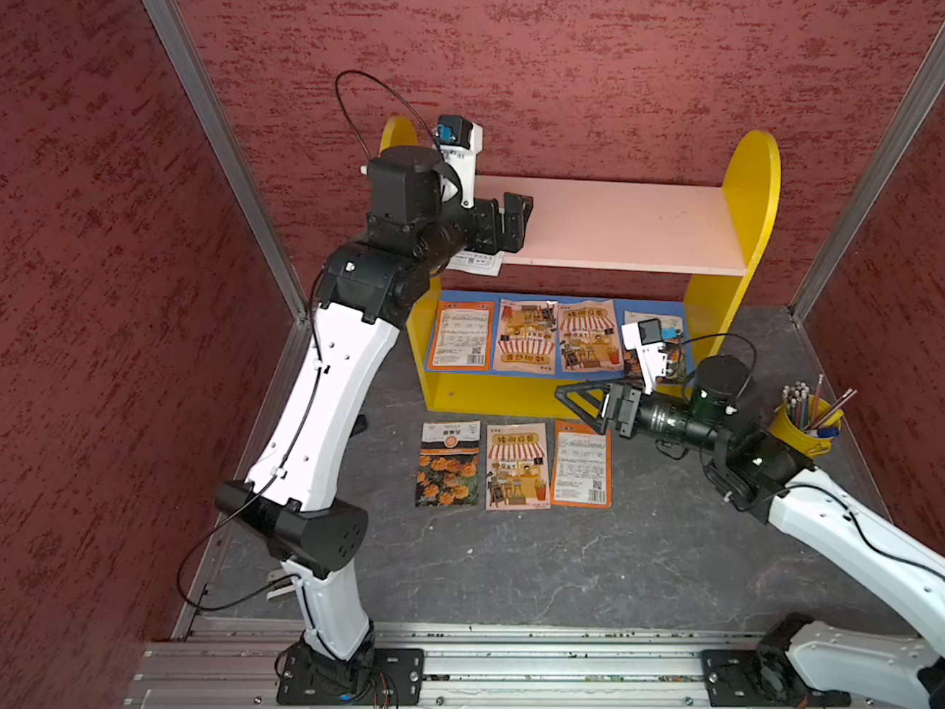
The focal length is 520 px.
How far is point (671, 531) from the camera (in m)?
0.900
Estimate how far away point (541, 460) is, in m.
0.977
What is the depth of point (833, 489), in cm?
51.9
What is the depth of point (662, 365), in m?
0.642
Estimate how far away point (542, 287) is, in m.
1.234
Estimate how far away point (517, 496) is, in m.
0.932
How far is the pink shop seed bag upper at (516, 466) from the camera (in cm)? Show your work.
Edge pixels: (484, 466), (548, 466)
Actual span: about 11.8 cm
Span in the image = 548 - 484 = 64 px
Distance from the camera = focal length * actual span / span in the image = 520 * 11.8 / 64 = 95.9 cm
